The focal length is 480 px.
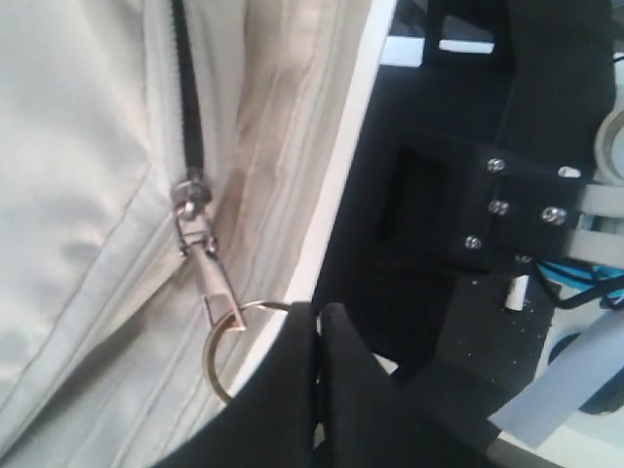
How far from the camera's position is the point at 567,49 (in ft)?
1.363

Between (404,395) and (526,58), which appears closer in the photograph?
(404,395)

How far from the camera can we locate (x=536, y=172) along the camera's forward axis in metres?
0.291

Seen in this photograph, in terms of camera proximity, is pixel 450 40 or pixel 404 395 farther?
pixel 450 40

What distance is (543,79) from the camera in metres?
0.425

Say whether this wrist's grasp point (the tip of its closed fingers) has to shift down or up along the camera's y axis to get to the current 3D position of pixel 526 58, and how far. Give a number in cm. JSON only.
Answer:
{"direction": "up", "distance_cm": 16.3}

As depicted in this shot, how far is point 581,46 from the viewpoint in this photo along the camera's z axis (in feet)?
1.370

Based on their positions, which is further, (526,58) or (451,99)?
(451,99)

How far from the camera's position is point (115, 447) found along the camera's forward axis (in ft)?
0.794

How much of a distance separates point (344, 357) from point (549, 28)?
0.406 metres

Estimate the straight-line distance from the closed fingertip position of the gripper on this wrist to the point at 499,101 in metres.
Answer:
0.381

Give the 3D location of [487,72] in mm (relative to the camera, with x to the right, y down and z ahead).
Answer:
(167, -132, 456)

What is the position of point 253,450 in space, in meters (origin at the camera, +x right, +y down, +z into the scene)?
(-0.007, 0.030, 0.062)

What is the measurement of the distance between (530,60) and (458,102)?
76 mm

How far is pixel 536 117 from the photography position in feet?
1.419

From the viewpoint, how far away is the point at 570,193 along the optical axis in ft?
0.859

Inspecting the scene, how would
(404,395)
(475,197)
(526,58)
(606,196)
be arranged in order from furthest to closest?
(526,58) → (475,197) → (606,196) → (404,395)

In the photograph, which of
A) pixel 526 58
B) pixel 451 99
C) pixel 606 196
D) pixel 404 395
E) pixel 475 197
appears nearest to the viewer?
pixel 404 395

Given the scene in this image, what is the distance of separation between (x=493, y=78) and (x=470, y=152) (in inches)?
7.37

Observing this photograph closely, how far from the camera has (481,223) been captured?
0.980ft

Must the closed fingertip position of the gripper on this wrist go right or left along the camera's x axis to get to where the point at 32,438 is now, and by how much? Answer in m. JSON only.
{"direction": "left", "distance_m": 0.138}

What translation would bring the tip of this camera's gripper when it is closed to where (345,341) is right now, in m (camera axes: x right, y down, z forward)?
(0.005, -0.006, -0.024)

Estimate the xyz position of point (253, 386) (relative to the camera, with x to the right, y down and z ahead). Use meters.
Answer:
(-0.010, 0.029, 0.080)

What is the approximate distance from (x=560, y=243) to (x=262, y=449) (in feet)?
0.818

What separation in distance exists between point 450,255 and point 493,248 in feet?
0.091

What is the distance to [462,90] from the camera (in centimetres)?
47.5
